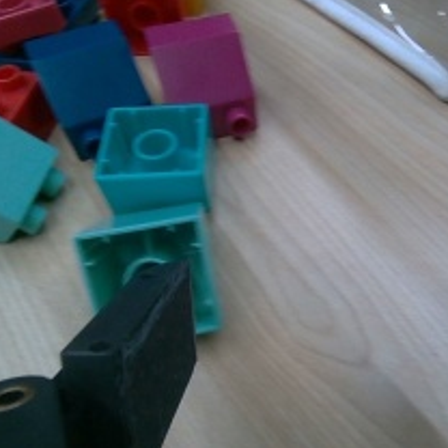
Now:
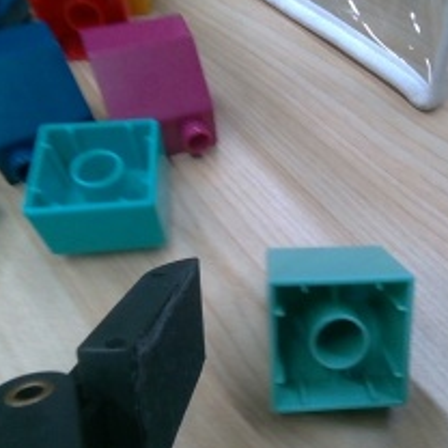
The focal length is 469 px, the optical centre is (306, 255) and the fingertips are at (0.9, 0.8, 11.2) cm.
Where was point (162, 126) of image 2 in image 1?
[210, 110]
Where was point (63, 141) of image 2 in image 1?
[127, 121]
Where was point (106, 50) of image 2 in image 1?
[165, 45]
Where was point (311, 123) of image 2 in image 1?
[342, 113]
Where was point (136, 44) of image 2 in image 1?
[190, 39]
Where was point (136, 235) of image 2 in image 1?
[186, 202]
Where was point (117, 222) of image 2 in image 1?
[170, 190]
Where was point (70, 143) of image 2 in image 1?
[132, 123]
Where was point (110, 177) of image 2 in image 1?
[166, 152]
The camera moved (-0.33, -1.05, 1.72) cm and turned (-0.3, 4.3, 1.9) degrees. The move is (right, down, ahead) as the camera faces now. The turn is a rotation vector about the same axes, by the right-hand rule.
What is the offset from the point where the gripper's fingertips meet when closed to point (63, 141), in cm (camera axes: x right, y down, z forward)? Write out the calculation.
In image 1: (127, 121)
Lens distortion: small
Without the rotation = (127, 121) rotated by (0.3, -4.3, -1.9) degrees = (80, 121)
Disparity in y = 121 − 141 = -20 px
Pixels from centre = 121 − 255 = -134 px
Depth = (focal length × move down − pixels from centre × move ahead) ÷ disparity = (469 × (-1.05) − (-134) × 1.72) ÷ (-20) = (-492.45 − (-230.48)) ÷ (-20) = -261.97 ÷ (-20) = 13.1 cm
Right of the camera = (x − centre x) × depth ÷ focal length = (63 − 306) × 13.1 ÷ 469 = -6.8 cm
Down from the camera = (y − centre y) × depth ÷ focal length = (141 − 255) × 13.1 ÷ 469 = -3.2 cm
From the fingertips = (right, down, depth) − fingertips = (-6.8, -3.2, 13.1) − (0.9, 0.8, 11.2) = (-7.7, -4.0, 1.9) cm
Would the fingertips close on that exact spot? no
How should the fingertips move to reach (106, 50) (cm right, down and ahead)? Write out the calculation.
In image 1: (165, 45)
Lens distortion: small
Without the rotation = (165, 45) rotated by (0.3, -4.3, -1.9) degrees = (118, 42)
Disparity in x = 118 − 106 = 12 px
Pixels from centre = 118 − 306 = -188 px
Depth = (focal length × move right − pixels from centre × move ahead) ÷ disparity = (469 × (-0.33) − (-188) × 1.72) ÷ 12 = (-154.77 − (-323.36)) ÷ 12 = 168.59 ÷ 12 = 14.0 cm
Right of the camera = (x − centre x) × depth ÷ focal length = (106 − 306) × 14.0 ÷ 469 = -6.0 cm
Down from the camera = (y − centre y) × depth ÷ focal length = (50 − 255) × 14.0 ÷ 469 = -6.1 cm
From the fingertips = (right, down, depth) − fingertips = (-6.0, -6.1, 14.0) − (0.9, 0.8, 11.2) = (-6.9, -6.9, 2.8) cm
Would the fingertips close on that exact spot? no
